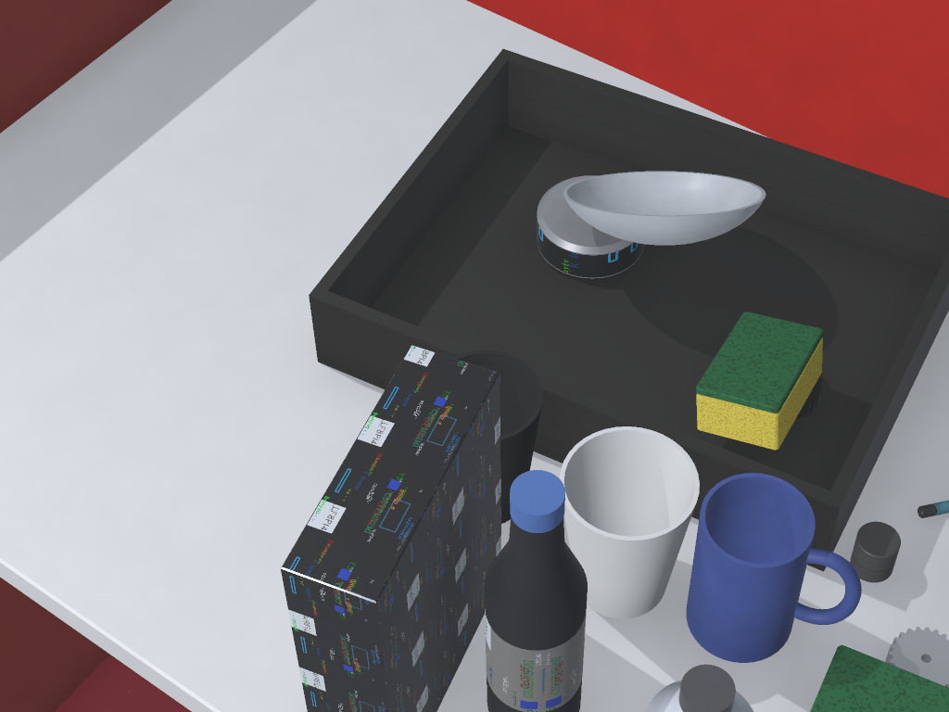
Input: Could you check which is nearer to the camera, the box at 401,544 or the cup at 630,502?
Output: the box
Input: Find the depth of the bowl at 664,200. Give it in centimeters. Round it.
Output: 135cm
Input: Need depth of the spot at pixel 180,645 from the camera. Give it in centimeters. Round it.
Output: 115cm
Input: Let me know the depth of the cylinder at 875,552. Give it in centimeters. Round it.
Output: 115cm
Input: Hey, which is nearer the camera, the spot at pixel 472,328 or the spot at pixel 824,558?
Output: the spot at pixel 824,558
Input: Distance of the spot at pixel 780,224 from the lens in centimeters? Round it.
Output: 138cm
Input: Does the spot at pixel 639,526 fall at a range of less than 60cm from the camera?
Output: no
